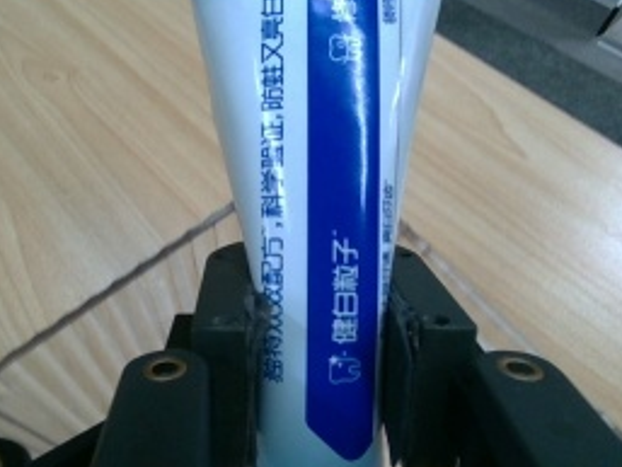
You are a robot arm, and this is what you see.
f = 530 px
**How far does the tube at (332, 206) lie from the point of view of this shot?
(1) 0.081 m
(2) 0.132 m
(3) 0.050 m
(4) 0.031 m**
(1) 0.081 m

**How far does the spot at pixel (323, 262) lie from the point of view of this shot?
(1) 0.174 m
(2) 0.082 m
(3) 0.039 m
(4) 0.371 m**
(2) 0.082 m

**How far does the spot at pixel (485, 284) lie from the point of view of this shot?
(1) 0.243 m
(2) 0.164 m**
(1) 0.243 m

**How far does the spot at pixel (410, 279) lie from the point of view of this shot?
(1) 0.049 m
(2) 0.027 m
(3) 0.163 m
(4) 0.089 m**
(4) 0.089 m

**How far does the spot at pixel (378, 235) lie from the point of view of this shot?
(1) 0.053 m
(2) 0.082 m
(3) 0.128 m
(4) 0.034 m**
(2) 0.082 m

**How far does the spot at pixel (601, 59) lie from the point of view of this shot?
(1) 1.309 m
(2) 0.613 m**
(1) 1.309 m

